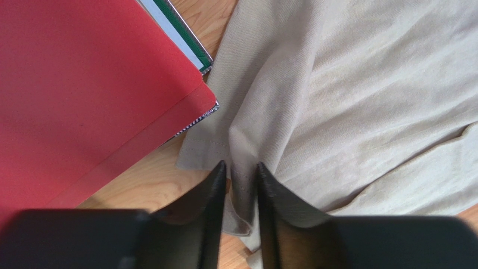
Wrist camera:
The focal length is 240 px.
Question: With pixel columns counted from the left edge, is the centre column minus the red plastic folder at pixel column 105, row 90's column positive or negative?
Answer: Positive.

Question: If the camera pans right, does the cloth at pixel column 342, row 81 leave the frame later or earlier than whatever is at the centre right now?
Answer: Later.

